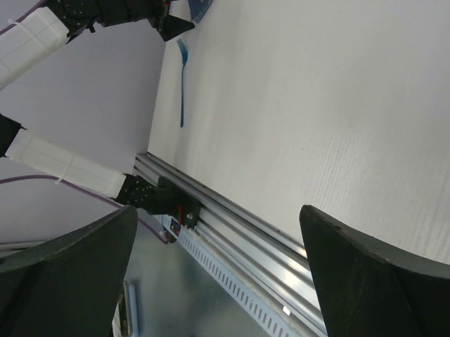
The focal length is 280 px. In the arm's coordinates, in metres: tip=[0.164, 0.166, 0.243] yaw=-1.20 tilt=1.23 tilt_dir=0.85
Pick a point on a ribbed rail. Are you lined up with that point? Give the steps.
Ribbed rail: pixel (232, 232)
Going straight down, the gripper lands at: (389, 207)
Error right in the image ≈ -0.270 m
Error up in the image ≈ -0.048 m
Image right, in the arm's axes = (cos(yaw), sin(yaw)) = (cos(-1.20), sin(-1.20)) = (0.362, -0.932)
Image up, in the arm's axes = (-sin(yaw), cos(yaw)) = (0.932, 0.362)
Move = error right × image right + error up × image up = -0.270 × (0.362, -0.932) + (-0.048) × (0.932, 0.362) = (-0.142, 0.234) m
Goal = tip + move = (0.164, 0.166) + (-0.142, 0.234) = (0.022, 0.400) m
Length of the move = √((-0.142)² + 0.234²) = 0.274 m
Lined up (within 0.02 m)? 0.274 ≥ 0.02, so no
